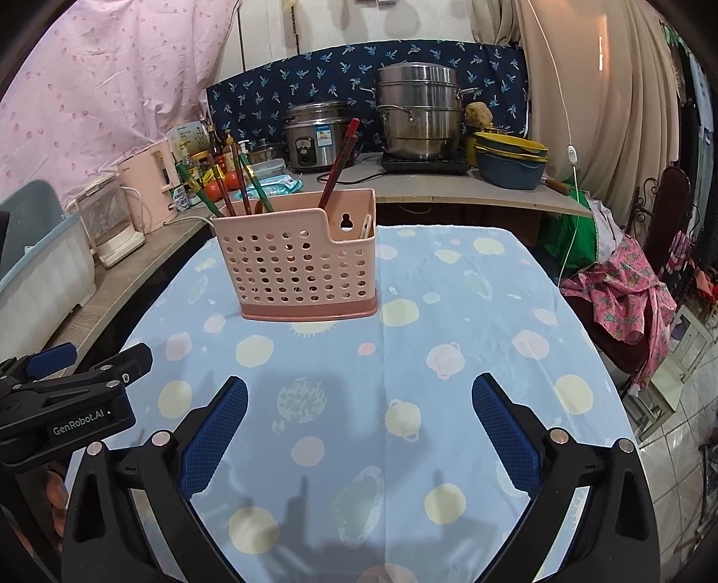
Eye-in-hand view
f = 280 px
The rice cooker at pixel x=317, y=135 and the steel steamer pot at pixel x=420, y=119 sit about 34.6 cm from each other.
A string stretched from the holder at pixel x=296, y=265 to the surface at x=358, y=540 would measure 27.6 cm.
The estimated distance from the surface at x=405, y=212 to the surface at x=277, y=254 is 54.0 cm.
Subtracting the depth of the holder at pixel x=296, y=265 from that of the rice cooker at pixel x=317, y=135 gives 50.3 cm.
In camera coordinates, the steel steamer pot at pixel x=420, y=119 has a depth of 67.7 cm.
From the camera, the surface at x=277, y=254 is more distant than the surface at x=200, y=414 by 21.5 cm.
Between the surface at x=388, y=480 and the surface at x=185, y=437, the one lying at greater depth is the surface at x=388, y=480.
